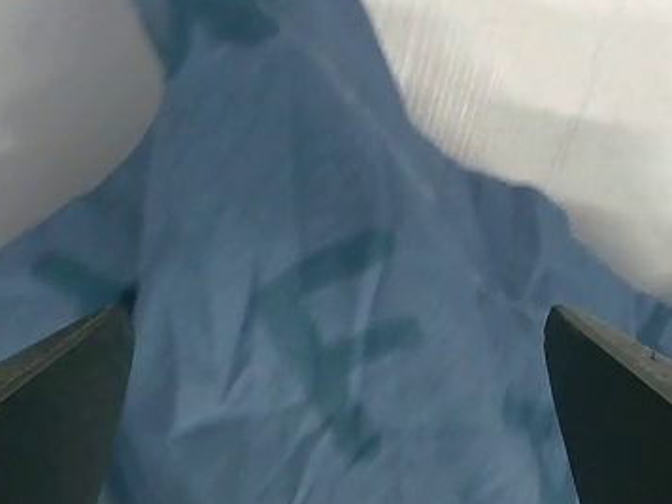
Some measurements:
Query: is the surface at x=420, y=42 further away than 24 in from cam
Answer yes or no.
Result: No
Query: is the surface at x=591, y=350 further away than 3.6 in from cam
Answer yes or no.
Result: Yes
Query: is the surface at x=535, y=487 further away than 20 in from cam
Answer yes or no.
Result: No
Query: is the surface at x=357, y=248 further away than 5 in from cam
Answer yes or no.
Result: Yes
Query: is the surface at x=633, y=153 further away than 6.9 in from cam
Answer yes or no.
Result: Yes
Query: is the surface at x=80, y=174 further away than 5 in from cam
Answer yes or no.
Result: Yes
